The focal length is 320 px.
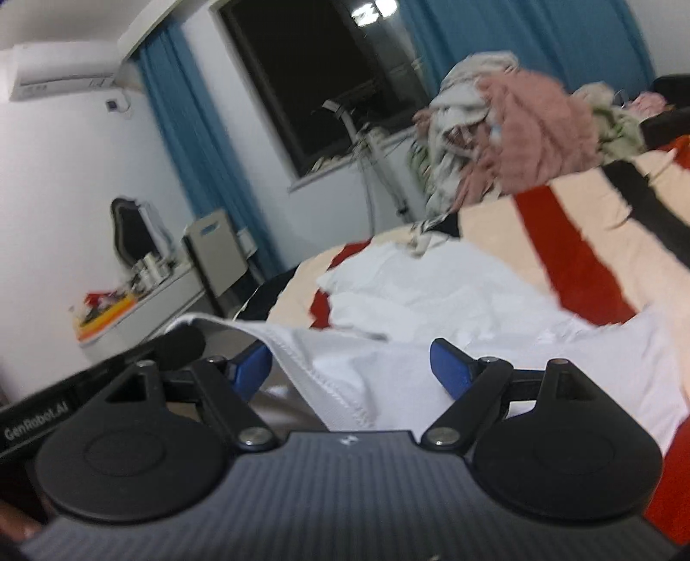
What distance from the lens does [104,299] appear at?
1.141 metres

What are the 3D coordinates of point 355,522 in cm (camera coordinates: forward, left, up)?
(3.7, -0.1, -3.9)

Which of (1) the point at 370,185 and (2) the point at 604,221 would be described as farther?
(1) the point at 370,185

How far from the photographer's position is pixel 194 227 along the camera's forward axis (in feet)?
4.326

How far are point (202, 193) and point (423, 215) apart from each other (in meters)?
1.423

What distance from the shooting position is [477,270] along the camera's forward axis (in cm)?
44.5

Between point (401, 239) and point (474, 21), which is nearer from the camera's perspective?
point (401, 239)

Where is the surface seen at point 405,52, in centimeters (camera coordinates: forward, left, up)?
(154.4, -31.7, 125.2)

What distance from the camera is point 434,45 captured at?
1.322 meters

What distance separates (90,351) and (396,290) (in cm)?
123.2

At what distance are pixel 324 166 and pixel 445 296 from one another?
1.608 meters

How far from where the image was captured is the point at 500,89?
95.0cm

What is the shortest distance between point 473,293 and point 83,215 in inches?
70.64

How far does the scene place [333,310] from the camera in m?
0.448

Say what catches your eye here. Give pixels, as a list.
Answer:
- air conditioner [65,74]

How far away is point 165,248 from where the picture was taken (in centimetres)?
175.6

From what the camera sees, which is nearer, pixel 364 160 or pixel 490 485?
pixel 490 485

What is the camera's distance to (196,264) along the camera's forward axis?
51.24 inches
